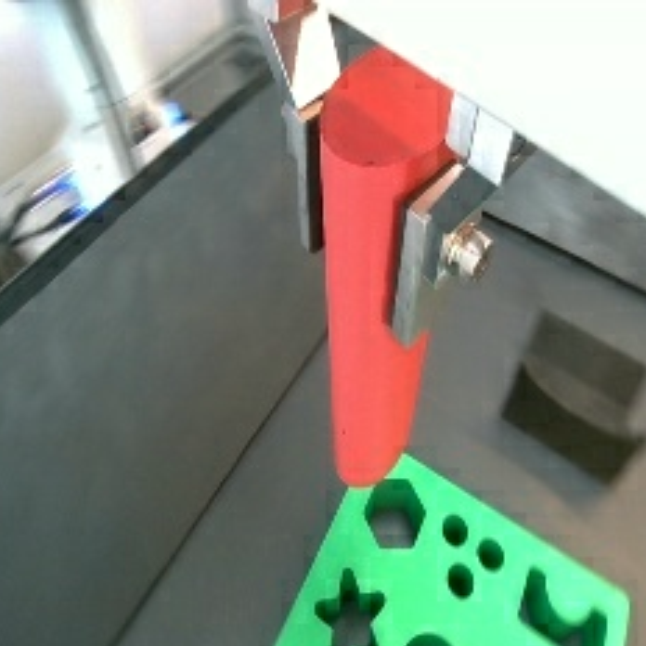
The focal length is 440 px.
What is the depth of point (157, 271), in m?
0.415
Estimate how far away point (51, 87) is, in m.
0.760
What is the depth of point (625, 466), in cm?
40.9
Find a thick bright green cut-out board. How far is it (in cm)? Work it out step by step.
Pixel: (516, 625)
Edge pixels: (304, 584), (611, 584)
Size in the image = 611 - 304 = 307 px
True size ~ 24.6 cm
Distance = focal length * true size / size in the image = 440 * 24.6 / 307 = 35.3 cm
